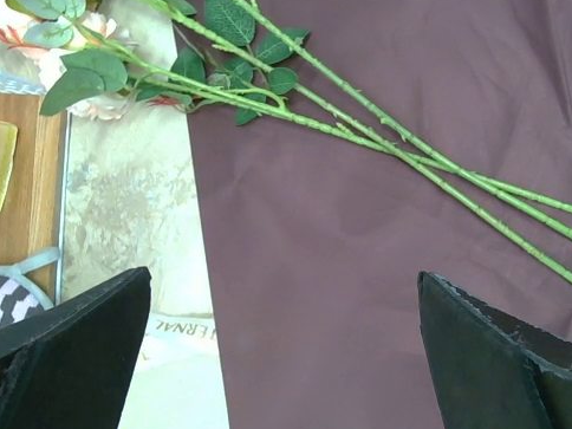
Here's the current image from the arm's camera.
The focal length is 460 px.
Operator: Is the gap between the camera and the spot at pixel 299,69 smaller than 0.68m? Answer yes or no.
Robot: yes
Operator: Estimate depth: the spot at pixel 301,25.
Robot: about 0.337m
Operator: Find which of the spot at pixel 522,411 and the spot at pixel 261,330 lies farther from the camera.
Robot: the spot at pixel 261,330
Operator: Which is further into the scene, the spot at pixel 82,371 or the spot at pixel 336,372?
Robot: the spot at pixel 336,372
Operator: What is the distance between the camera and the spot at pixel 51,57?
Robot: about 0.322m
Operator: Say how far the spot at pixel 299,69 is from the spot at pixel 82,371.
Robot: about 0.279m
